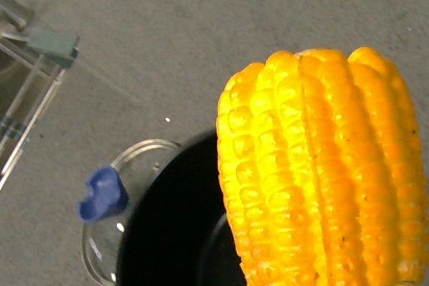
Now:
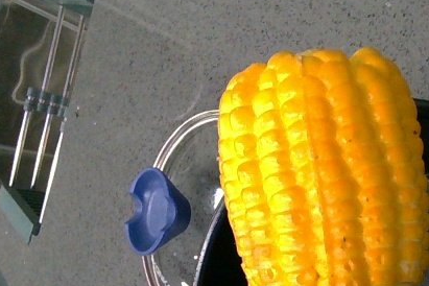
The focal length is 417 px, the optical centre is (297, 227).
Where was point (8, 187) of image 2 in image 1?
out of view
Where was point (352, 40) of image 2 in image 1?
hidden
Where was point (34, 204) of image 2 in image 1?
out of view
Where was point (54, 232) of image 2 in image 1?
out of view
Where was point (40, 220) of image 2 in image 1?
out of view
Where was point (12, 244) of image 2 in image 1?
out of view
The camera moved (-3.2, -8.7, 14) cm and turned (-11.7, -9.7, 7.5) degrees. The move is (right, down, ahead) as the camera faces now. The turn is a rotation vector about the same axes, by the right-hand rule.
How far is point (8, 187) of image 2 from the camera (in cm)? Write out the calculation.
Same point in image 1: out of view, so can't triangulate
Depth ≈ 69.6 cm
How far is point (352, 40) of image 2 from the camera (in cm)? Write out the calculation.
Same point in image 1: hidden, so can't triangulate
Depth ≈ 25.3 cm
